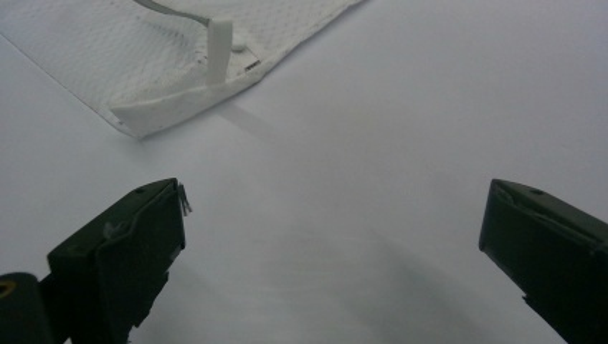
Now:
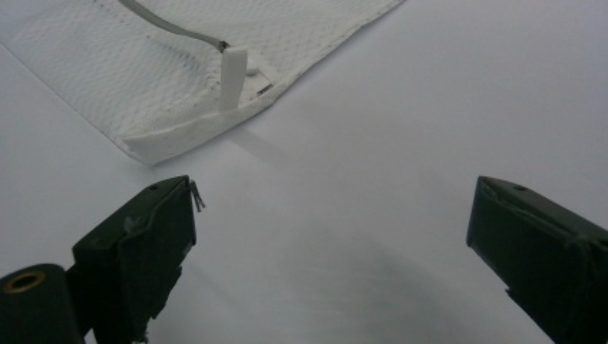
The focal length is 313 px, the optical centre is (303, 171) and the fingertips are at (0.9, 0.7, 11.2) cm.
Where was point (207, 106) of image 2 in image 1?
[194, 80]
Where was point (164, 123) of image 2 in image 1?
[152, 95]
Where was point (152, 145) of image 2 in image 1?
[140, 116]
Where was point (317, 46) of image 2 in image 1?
[304, 25]
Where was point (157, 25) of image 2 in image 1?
[146, 6]
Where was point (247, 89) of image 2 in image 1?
[234, 64]
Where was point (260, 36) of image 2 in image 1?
[248, 15]
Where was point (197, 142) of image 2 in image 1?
[185, 115]
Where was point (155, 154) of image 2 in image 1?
[143, 125]
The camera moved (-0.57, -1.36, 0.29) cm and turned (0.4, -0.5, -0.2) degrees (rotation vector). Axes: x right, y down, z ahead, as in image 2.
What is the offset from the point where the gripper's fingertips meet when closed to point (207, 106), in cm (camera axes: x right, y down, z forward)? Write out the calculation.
Match in image 1: (194, 80)
Lens distortion: small
Corrected for the turn = (194, 80) rotated by (-0.4, 0.5, 0.2) degrees = (198, 82)
Shift in y = 82 - 106 = -24 px
Pixels from centre = 82 - 171 = -89 px
Depth = (focal length * move down - pixels from centre * move ahead) / shift = (313 * (-1.36) - (-89) * 0.29) / (-24) = (-425.68 - (-25.81)) / (-24) = -399.87 / (-24) = 16.7 cm
Right of the camera = (x - centre x) * depth / focal length = (207 - 303) * 16.7 / 313 = -5.1 cm
Down from the camera = (y - centre y) * depth / focal length = (106 - 171) * 16.7 / 313 = -3.5 cm
Offset = (right, down, depth) - fingertips = (-5.1, -3.5, 16.7) - (0.9, 0.7, 11.2) = (-6.0, -4.2, 5.5) cm
Is that point where the fingertips would close? no
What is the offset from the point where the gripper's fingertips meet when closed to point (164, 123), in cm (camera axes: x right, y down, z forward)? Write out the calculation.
Match in image 1: (152, 95)
Lens distortion: small
Corrected for the turn = (152, 95) rotated by (-0.4, 0.5, 0.2) degrees = (156, 97)
Shift in y = 97 - 123 = -26 px
Pixels from centre = 97 - 171 = -74 px
Depth = (focal length * move down - pixels from centre * move ahead) / shift = (313 * (-1.36) - (-74) * 0.29) / (-26) = (-425.68 - (-21.46)) / (-26) = -404.22 / (-26) = 15.5 cm
Right of the camera = (x - centre x) * depth / focal length = (164 - 303) * 15.5 / 313 = -6.9 cm
Down from the camera = (y - centre y) * depth / focal length = (123 - 171) * 15.5 / 313 = -2.4 cm
Offset = (right, down, depth) - fingertips = (-6.9, -2.4, 15.5) - (0.9, 0.7, 11.2) = (-7.8, -3.1, 4.3) cm
Is that point where the fingertips would close? no
